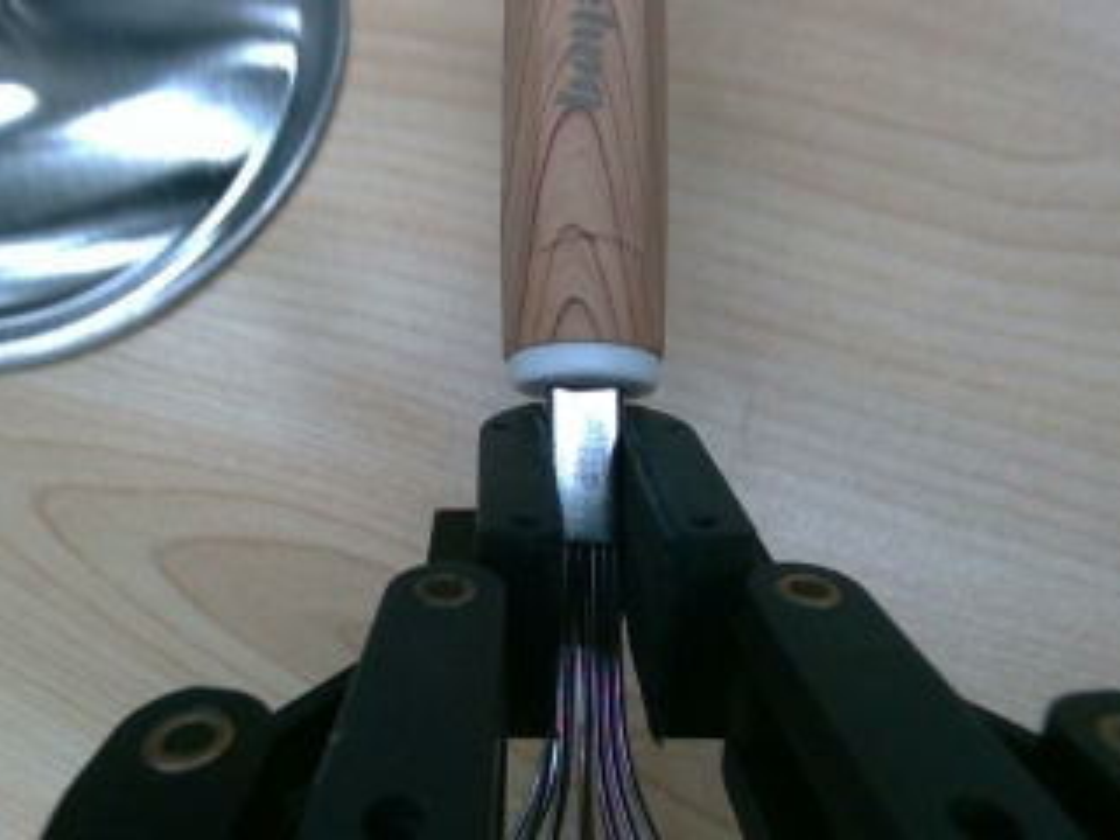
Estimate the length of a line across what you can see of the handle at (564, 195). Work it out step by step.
True span ≈ 2.0 cm
Edge pixels: (505, 195), (663, 195)
Span in pixels = 663 - 505 = 158 px
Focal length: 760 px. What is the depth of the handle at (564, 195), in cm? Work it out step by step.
Distance = focal length × true span / span in pixels = 760 × 2.0 / 158 = 9.6 cm
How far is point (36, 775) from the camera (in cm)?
13.3
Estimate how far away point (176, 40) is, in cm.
16.2
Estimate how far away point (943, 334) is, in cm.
13.7
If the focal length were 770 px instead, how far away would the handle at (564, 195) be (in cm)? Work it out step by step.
Distance = focal length × true span / span in pixels = 770 × 2.0 / 158 = 9.7 cm
